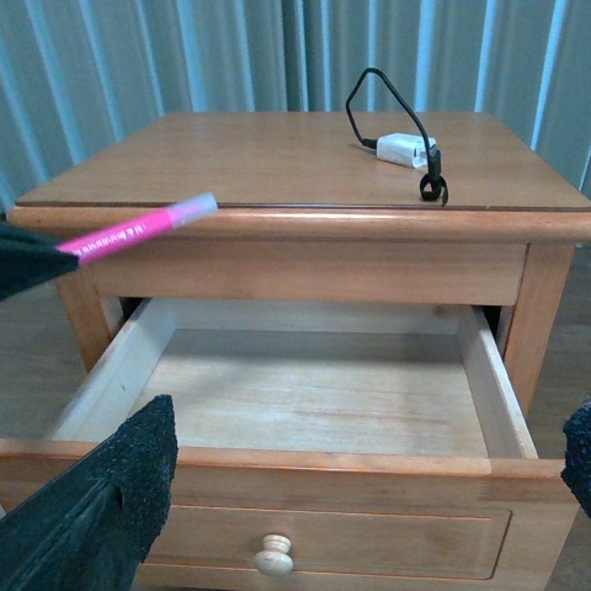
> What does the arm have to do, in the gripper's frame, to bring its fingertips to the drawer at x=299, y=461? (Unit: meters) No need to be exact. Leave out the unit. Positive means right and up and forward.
(-0.02, -0.15, +0.13)
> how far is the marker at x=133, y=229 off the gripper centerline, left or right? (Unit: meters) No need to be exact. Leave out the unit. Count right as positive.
-0.11
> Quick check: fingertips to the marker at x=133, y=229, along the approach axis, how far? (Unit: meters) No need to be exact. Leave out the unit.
0.16
